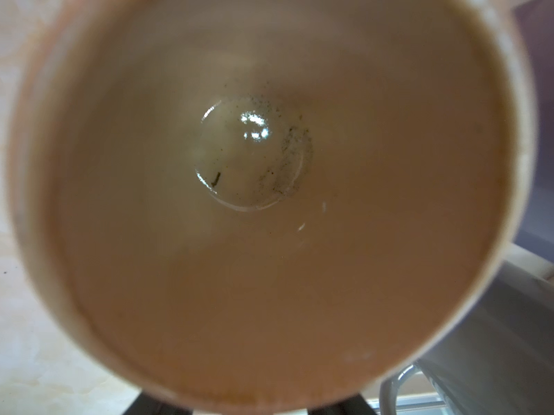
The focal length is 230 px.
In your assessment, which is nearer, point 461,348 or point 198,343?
point 198,343

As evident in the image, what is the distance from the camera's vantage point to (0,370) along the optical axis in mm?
138

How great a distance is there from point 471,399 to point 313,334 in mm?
103

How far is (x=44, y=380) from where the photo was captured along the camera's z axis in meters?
0.15

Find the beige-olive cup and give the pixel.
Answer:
[247,215]

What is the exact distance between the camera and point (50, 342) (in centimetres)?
13.8

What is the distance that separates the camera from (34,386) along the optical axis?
148 millimetres

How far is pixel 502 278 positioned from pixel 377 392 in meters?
0.14

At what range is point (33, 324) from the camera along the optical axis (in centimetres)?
13.1

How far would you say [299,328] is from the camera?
0.07 metres

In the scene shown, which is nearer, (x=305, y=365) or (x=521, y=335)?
(x=305, y=365)

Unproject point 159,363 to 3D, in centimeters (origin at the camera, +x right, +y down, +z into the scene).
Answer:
(-2.6, 3.2, 4.8)

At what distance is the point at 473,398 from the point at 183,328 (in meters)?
0.13

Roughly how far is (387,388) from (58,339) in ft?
0.70

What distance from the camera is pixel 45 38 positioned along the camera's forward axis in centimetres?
8.6

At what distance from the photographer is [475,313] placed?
0.13 meters

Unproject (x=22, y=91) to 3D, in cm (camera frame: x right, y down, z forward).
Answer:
(-11.4, -4.9, 9.0)
